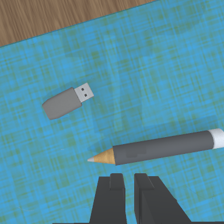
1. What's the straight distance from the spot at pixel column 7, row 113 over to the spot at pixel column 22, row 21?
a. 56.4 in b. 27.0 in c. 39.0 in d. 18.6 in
c
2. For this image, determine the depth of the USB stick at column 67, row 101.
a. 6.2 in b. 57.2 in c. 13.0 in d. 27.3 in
a
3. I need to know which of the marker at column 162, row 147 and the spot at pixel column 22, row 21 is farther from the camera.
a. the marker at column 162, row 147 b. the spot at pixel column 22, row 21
b
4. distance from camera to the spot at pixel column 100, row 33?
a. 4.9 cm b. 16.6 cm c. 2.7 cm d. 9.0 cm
b
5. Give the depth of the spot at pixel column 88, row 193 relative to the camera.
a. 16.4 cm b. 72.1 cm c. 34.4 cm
a
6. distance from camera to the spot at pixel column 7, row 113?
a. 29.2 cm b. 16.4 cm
b
